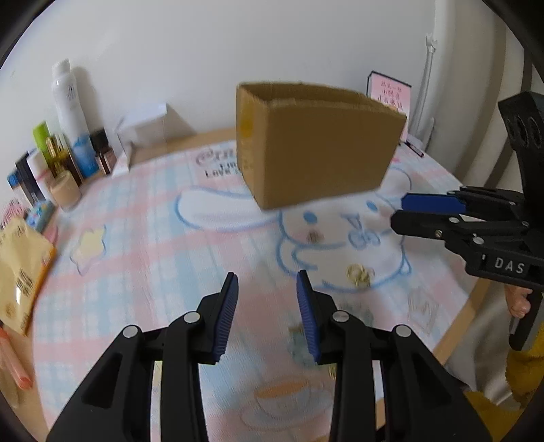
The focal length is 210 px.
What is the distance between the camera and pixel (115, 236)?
18.9 cm
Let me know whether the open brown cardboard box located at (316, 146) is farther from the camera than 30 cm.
no
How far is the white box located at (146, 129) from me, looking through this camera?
32.2 cm
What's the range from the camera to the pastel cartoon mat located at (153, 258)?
17.6 cm
